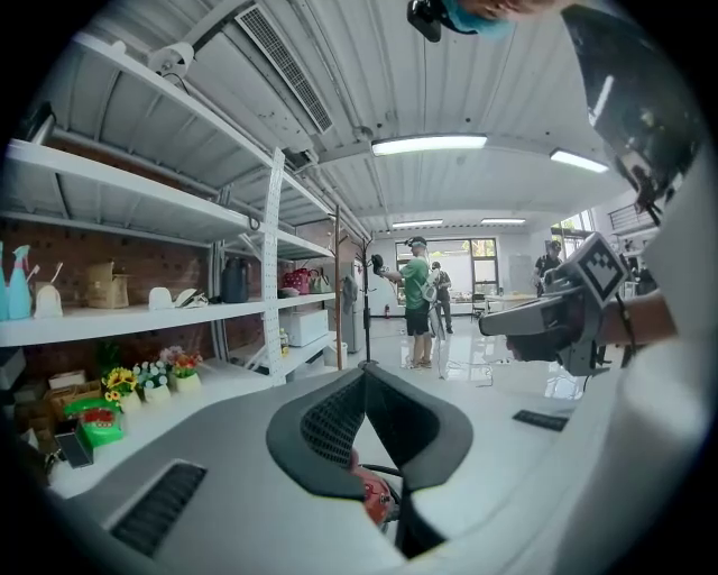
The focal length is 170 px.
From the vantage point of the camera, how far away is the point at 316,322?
58.86 inches

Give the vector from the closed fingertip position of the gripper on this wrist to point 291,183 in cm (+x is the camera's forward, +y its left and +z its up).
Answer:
(91.1, 50.2, 78.7)

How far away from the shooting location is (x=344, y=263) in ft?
8.59

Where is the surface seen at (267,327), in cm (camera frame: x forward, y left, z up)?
(83.3, 50.9, -20.8)

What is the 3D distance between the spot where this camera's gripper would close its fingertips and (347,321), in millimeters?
2536

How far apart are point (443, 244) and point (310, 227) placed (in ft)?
13.95

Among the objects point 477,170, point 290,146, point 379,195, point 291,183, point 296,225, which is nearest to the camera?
point 291,183

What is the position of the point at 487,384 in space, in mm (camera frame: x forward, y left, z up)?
(1442, -1353, -1037)

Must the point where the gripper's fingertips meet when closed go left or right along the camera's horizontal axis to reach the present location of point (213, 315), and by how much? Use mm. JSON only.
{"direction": "left", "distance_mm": 595}

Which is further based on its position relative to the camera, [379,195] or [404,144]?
[379,195]

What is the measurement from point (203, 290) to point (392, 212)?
356.7 cm

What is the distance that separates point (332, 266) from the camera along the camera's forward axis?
8.917 ft

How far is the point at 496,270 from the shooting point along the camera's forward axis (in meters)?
4.70

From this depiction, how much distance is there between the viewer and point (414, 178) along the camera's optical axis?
2.51m

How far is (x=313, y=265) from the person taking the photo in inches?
99.19

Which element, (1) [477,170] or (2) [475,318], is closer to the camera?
(1) [477,170]

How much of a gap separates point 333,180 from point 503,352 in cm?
388.8

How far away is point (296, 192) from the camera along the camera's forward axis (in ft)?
3.89

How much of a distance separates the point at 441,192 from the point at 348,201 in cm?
189.6

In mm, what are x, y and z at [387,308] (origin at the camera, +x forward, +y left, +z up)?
(5135, -781, -600)

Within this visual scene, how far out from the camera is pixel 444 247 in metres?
4.97

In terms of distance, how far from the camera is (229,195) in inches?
41.49

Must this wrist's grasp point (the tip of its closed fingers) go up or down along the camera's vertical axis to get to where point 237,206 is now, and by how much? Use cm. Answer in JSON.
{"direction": "up", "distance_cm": 76.8}

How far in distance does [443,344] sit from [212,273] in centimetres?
337.6

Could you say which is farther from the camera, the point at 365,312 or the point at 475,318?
the point at 475,318

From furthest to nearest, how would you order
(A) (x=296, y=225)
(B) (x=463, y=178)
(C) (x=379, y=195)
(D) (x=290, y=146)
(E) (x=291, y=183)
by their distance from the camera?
(C) (x=379, y=195), (B) (x=463, y=178), (A) (x=296, y=225), (D) (x=290, y=146), (E) (x=291, y=183)

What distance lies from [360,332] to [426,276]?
1.47m
